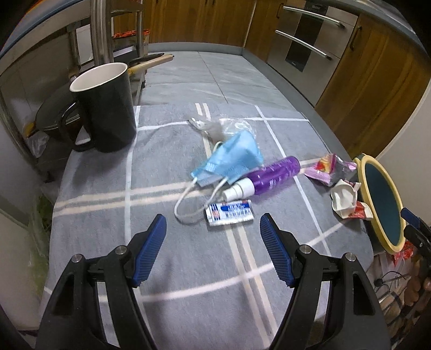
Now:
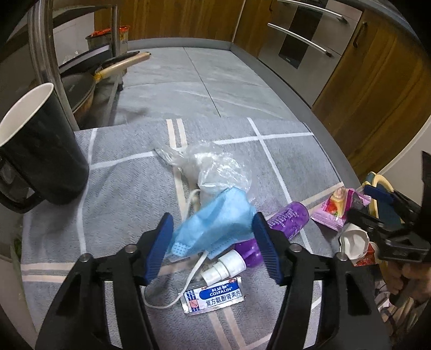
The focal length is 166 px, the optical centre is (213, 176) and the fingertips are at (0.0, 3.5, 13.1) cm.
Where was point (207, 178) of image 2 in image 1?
[227, 130]
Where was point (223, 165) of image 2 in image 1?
[238, 123]
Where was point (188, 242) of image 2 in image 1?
[216, 162]
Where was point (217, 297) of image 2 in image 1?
[233, 211]
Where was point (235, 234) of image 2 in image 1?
[248, 163]
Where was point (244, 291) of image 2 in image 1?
[253, 212]
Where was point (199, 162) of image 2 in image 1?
[222, 123]
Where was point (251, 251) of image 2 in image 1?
[259, 181]
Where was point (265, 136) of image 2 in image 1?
[268, 118]
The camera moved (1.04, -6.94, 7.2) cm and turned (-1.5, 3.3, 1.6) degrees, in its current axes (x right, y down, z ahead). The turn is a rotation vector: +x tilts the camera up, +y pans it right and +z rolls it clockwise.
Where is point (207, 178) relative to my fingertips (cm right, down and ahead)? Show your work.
Match in image 1: (227, 130)
Lens distortion: small
Without the rotation = (227, 130) rotated by (1.5, -3.3, -1.6) degrees = (216, 125)
Disparity in y = 125 − 178 = -53 px
Pixels from centre = 125 − 176 = -51 px
Depth = (focal length × move down − pixels from centre × move ahead) ÷ disparity = (166 × (-6.94) − (-51) × 7.2) ÷ (-53) = (-1152.04 − (-367.2)) ÷ (-53) = -784.84 ÷ (-53) = 14.8 cm
Right of the camera = (x − centre x) × depth ÷ focal length = (207 − 213) × 14.8 ÷ 166 = -0.5 cm
Down from the camera = (y − centre y) × depth ÷ focal length = (178 − 176) × 14.8 ÷ 166 = 0.2 cm
Offset = (right, down, depth) − fingertips = (-0.5, 0.2, 14.8) − (0.0, 3.5, 13.1) = (-0.5, -3.3, 1.7) cm
Is that point where the fingertips would close? no
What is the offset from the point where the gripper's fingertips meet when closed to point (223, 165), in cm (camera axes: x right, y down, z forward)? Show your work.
Match in image 1: (238, 123)
Lens distortion: too large to triangulate
Estimated depth ≈ 14.4 cm
Right of the camera = (x − centre x) × depth ÷ focal length = (223 − 213) × 14.4 ÷ 166 = 0.9 cm
Down from the camera = (y − centre y) × depth ÷ focal length = (165 − 176) × 14.4 ÷ 166 = -1.0 cm
Offset = (right, down, depth) − fingertips = (0.9, -1.0, 14.4) − (0.0, 3.5, 13.1) = (0.9, -4.5, 1.3) cm
Is that point where the fingertips would close? no
